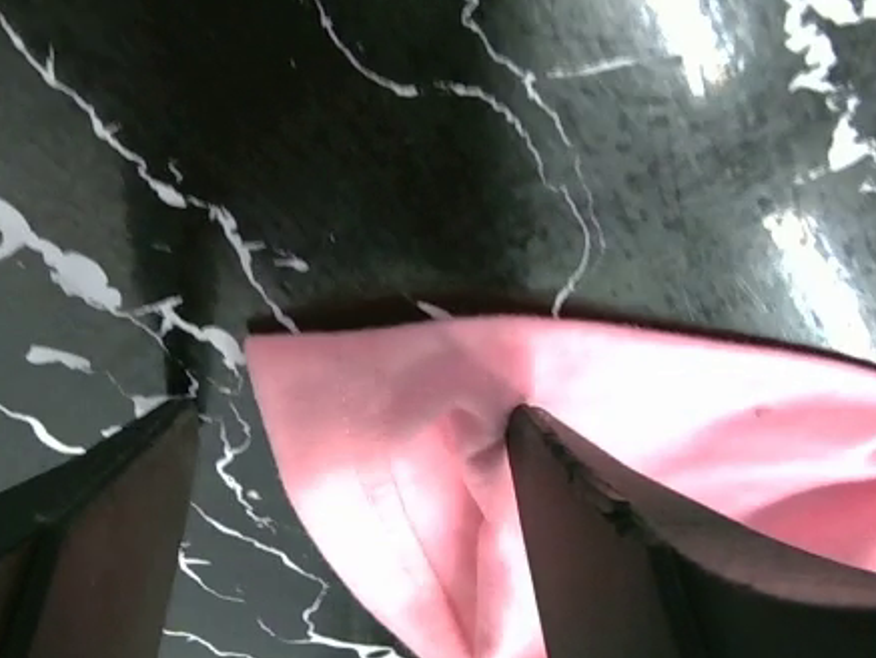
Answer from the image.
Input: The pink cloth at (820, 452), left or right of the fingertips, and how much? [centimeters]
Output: From here, 9.4 centimeters right.
